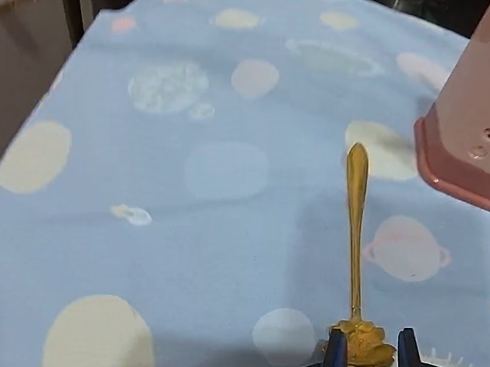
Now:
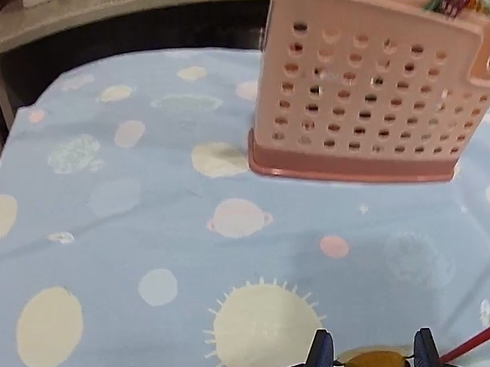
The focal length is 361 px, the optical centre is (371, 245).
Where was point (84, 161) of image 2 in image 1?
[182, 102]
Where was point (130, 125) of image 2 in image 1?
[256, 66]
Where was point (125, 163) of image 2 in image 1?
[245, 119]
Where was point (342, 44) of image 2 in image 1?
out of view
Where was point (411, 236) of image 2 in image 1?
out of view
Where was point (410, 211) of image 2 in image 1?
out of view
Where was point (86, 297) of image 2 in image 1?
[165, 328]
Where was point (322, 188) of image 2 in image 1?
out of view
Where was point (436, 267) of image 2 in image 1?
out of view
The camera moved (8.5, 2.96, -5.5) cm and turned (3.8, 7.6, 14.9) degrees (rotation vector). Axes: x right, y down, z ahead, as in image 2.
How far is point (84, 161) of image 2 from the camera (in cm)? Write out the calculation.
In image 1: (182, 102)
Lens distortion: too large to triangulate
Depth by eye ≈ 21.3 cm
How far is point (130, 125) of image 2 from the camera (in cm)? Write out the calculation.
In image 1: (256, 66)
Lens distortion: too large to triangulate
Depth by eye ≈ 24.9 cm
